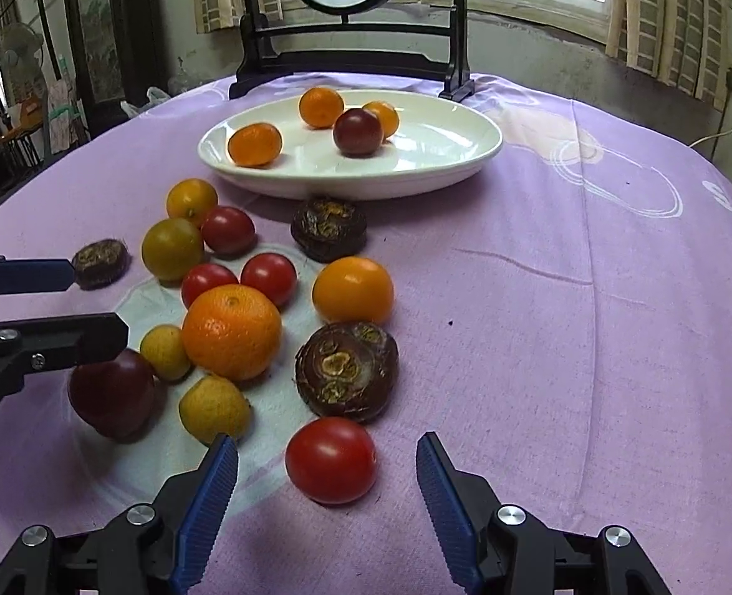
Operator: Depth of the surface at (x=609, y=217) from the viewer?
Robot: 0.260 meters.
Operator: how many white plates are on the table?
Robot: just one
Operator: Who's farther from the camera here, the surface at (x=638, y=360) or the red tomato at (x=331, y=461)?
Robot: The surface at (x=638, y=360).
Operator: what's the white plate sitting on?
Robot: a table with a purple cloth
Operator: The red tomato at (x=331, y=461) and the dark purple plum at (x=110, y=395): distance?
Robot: 0.088 meters.
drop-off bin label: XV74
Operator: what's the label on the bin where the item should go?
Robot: the drop-off bin is labelled XV74.
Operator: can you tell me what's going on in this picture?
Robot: a robot's gripper is reaching over a table with a light purple cloth, where small round fruits and some dark brown round things are scattered in front of a white plate with a few more fruits on it.
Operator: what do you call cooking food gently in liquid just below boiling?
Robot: simmering
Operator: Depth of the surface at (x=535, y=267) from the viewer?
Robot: 0.216 meters.
